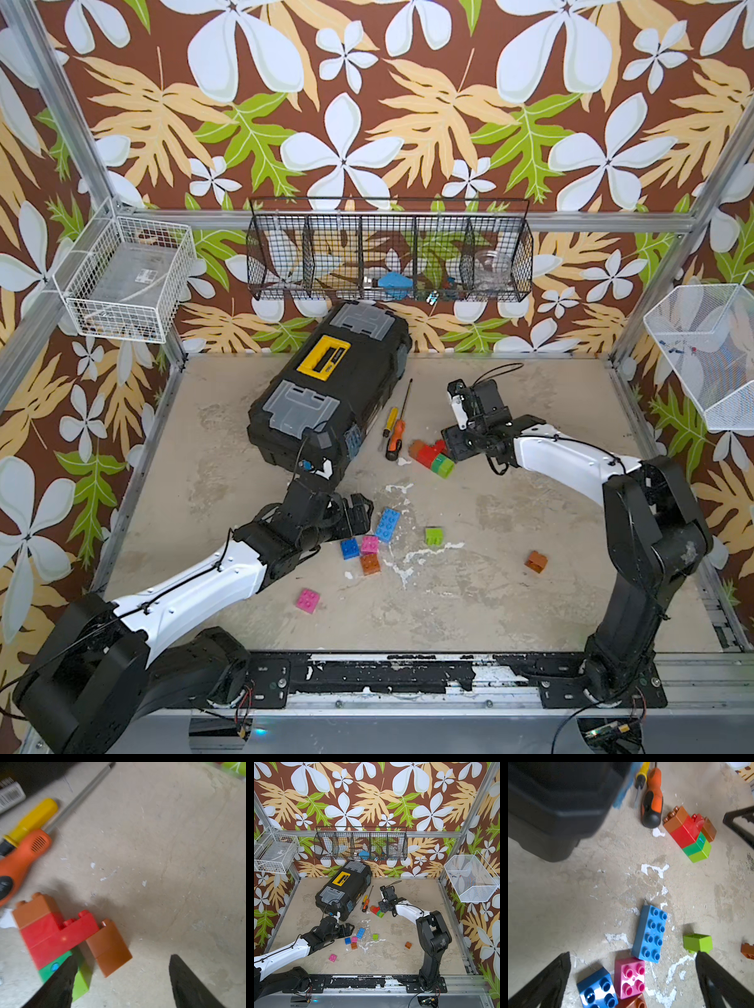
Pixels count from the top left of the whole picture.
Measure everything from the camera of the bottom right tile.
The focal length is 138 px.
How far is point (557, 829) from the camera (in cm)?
6.1
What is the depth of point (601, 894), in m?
0.17
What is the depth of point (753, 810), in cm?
19.1
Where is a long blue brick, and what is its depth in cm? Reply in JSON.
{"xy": [650, 933], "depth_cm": 17.9}
